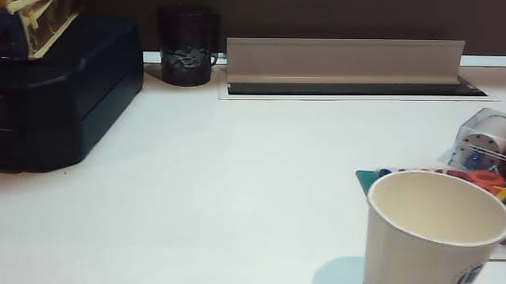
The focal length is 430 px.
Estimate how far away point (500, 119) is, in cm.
45.6
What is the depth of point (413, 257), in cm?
22.9
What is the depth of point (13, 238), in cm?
34.2
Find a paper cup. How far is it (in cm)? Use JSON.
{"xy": [437, 225], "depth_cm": 28.0}
